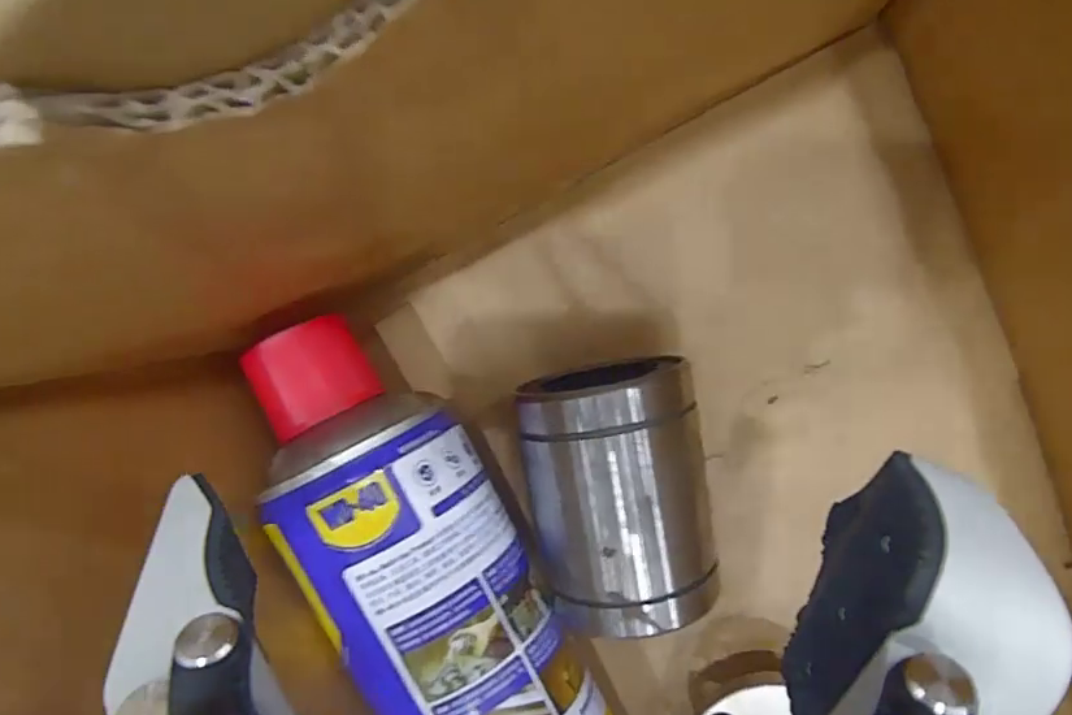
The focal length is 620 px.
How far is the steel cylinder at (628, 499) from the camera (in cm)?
17.0
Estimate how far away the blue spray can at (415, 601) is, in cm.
16.9
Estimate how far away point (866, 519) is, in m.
0.089
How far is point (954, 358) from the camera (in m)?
0.182
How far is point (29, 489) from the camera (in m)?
0.127
